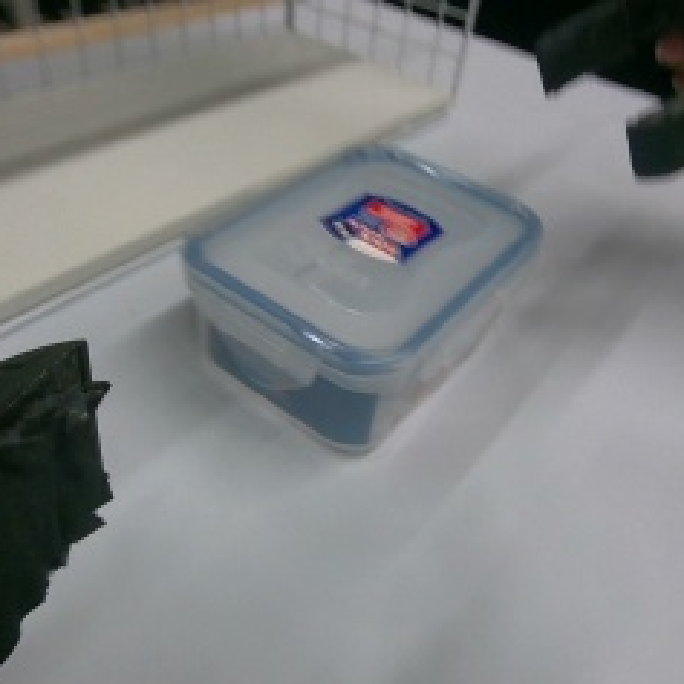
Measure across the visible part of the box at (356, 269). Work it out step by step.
Physical size ≈ 12.4 cm
Endpoints: (237, 389), (451, 174)
Apparent size = √((451 - 237)² + (389 - 174)²) = 303 px
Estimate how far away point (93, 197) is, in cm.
28.5
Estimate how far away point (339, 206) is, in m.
0.234
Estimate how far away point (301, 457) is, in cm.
21.1
